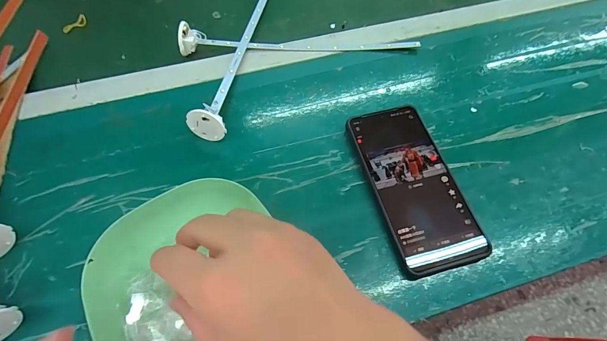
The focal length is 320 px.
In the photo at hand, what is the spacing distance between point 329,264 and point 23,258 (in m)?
0.269

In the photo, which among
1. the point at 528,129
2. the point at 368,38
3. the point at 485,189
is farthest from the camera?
the point at 368,38

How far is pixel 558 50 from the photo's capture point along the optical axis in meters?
0.400

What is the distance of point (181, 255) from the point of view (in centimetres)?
16.6

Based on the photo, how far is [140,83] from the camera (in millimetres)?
374

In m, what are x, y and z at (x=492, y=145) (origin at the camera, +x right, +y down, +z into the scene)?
(0.195, -0.026, 0.328)

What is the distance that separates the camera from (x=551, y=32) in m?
0.419

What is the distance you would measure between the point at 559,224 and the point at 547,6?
35.7 cm

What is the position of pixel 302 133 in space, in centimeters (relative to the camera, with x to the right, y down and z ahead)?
(-0.1, -3.9, 33.4)

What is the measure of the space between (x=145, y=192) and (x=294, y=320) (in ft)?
0.698

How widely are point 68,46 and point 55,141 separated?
0.174 m

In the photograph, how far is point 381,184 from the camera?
29.2cm

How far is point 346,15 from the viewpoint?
448mm

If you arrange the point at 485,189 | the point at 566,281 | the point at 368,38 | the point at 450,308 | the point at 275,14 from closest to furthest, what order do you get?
the point at 450,308, the point at 485,189, the point at 368,38, the point at 275,14, the point at 566,281

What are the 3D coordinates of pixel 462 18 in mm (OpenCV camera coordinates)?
(216, -207, 432)

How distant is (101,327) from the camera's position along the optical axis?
0.221 metres

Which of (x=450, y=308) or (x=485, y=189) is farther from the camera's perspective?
(x=485, y=189)

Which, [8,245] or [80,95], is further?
[80,95]

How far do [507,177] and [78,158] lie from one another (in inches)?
16.69

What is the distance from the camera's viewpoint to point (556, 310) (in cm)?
94.9

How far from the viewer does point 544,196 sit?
301 millimetres

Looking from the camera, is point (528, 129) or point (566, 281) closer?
point (528, 129)
